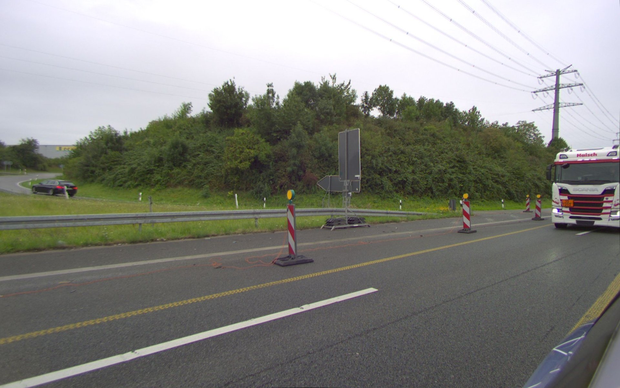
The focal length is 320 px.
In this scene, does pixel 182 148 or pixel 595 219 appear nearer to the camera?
pixel 595 219

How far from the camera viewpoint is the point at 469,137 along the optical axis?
163 feet

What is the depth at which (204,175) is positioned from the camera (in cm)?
3421

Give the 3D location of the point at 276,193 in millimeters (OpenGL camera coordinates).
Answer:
(-2985, -271, -32909)

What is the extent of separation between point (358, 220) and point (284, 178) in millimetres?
19744

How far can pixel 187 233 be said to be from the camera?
10259 mm

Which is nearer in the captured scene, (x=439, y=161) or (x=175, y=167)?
(x=175, y=167)

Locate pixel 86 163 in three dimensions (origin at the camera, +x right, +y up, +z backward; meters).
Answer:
(-27.81, 3.22, -40.69)

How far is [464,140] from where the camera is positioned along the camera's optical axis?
159 ft

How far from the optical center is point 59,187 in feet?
96.2

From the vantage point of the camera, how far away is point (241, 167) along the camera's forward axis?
3162 cm

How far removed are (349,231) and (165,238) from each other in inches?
245

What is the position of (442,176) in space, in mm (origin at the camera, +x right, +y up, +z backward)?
(15432, 1498, -36193)

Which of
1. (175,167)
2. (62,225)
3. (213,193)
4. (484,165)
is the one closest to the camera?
(62,225)

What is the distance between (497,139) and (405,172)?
96.6 feet

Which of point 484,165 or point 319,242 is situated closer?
point 319,242

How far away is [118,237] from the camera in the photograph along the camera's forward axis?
897cm

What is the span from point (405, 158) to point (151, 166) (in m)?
28.3

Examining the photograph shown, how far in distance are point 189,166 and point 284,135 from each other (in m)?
11.4

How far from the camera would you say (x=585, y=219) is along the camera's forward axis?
13.3 m

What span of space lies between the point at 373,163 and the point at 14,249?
2979 centimetres

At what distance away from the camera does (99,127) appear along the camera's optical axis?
163ft

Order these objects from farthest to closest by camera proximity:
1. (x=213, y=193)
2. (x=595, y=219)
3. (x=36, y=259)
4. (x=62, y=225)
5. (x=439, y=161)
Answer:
(x=439, y=161) > (x=213, y=193) > (x=595, y=219) > (x=62, y=225) > (x=36, y=259)
